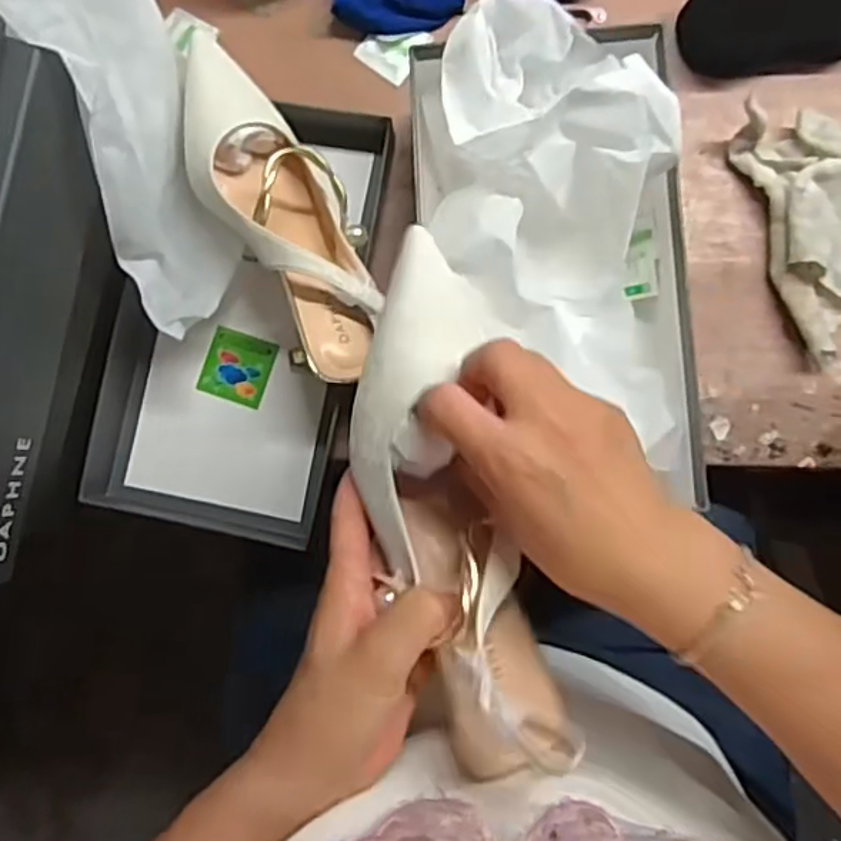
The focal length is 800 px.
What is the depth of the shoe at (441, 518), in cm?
37.7
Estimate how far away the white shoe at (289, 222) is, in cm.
52.9
